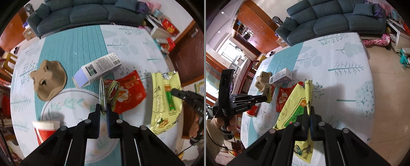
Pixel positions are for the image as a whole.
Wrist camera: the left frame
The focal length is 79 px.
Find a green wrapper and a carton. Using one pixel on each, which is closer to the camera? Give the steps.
Green wrapper: at (103, 94), depth ≈ 10.5 cm
Carton: at (98, 69), depth ≈ 14.4 cm
Depths: 10.5 < 14.4
Closer to the camera: green wrapper
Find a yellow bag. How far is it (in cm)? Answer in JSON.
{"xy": [164, 102], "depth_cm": 15.3}
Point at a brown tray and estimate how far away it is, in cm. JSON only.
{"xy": [49, 79], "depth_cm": 12.4}
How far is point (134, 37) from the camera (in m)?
0.226
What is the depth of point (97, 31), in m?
0.218
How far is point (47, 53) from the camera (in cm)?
18.3
